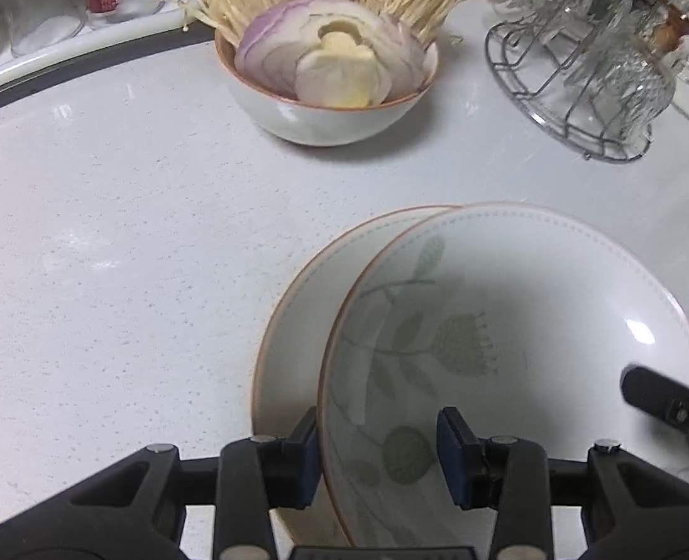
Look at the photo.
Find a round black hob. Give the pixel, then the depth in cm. I can't see the round black hob here.
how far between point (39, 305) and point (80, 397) Approximately 5.4 cm
